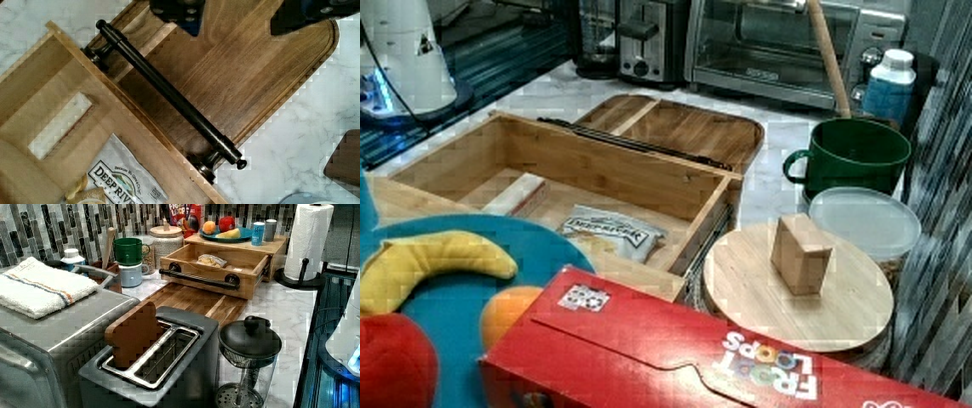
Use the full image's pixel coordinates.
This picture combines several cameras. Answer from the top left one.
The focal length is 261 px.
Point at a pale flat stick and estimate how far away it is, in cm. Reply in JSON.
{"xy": [59, 125], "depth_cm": 39.4}
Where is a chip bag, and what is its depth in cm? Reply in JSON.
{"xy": [123, 180], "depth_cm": 38.6}
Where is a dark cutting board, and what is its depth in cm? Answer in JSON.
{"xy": [255, 72], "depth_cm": 44.5}
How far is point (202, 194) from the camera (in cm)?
40.6
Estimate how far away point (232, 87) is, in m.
0.44
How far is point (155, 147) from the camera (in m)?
0.42
